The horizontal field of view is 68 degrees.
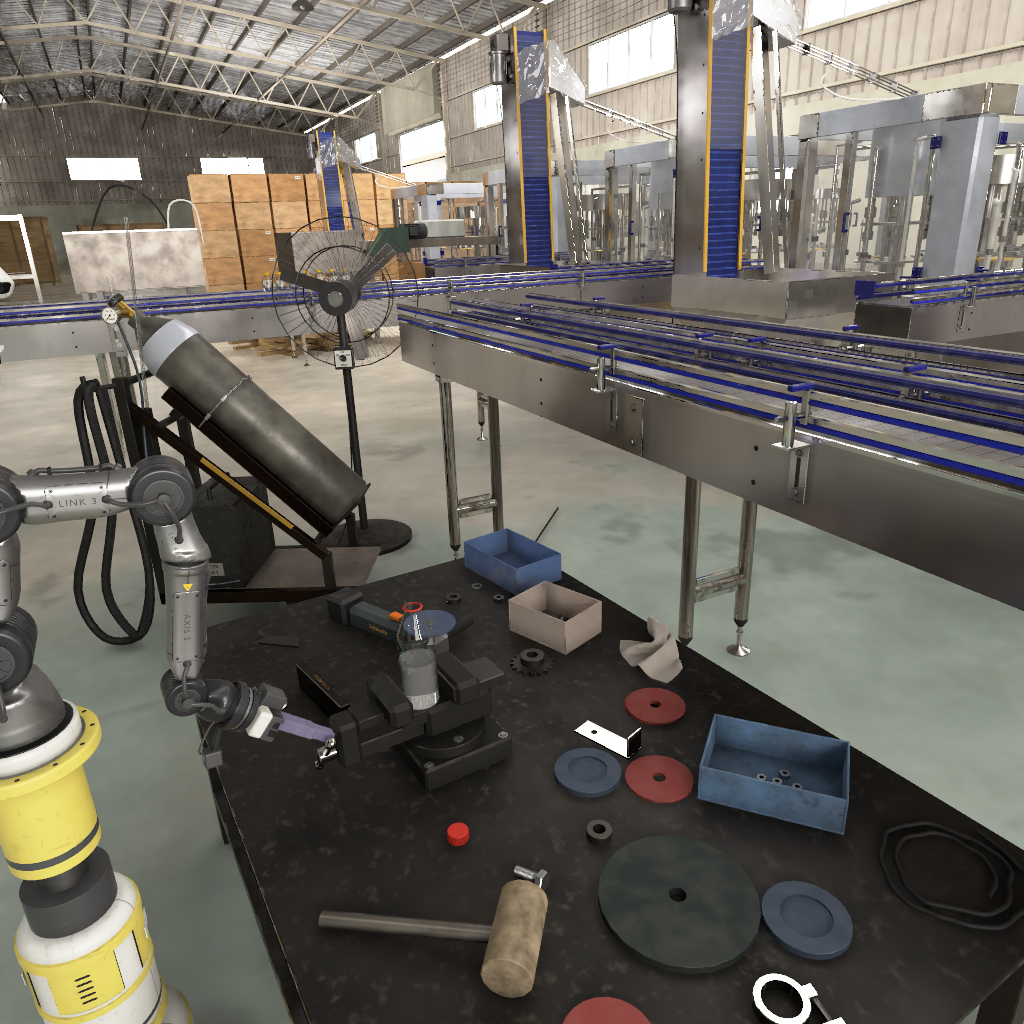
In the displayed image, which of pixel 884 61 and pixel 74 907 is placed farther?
pixel 884 61

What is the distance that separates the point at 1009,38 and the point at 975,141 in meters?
6.857

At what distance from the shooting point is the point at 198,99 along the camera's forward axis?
112.942ft

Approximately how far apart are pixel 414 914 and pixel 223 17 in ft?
89.210

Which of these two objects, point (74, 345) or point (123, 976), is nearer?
point (123, 976)

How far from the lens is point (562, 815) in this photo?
1206 mm

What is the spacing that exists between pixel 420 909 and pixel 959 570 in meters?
0.982

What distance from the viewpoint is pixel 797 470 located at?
4.869ft

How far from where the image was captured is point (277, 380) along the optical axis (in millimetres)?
8223

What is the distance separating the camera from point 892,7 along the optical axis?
35.175 ft

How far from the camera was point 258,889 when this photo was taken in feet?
5.301

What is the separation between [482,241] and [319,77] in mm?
21883

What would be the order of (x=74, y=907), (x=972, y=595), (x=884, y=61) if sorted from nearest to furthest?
(x=74, y=907)
(x=972, y=595)
(x=884, y=61)

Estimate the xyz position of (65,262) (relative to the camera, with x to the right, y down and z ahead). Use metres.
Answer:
(-21.925, -12.252, 37.108)

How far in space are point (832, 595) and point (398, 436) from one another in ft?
11.759

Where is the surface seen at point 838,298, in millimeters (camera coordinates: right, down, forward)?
(1849, -1209, 4281)

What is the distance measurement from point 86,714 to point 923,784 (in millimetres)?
2073

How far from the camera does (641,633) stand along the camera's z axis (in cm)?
173.0

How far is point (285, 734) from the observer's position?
1.426 m

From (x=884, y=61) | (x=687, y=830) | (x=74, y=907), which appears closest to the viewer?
(x=74, y=907)

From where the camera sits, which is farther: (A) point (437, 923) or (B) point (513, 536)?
(B) point (513, 536)

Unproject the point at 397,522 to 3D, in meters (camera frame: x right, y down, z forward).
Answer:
(-0.611, 0.056, 4.032)

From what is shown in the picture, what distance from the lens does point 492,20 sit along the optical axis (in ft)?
65.698
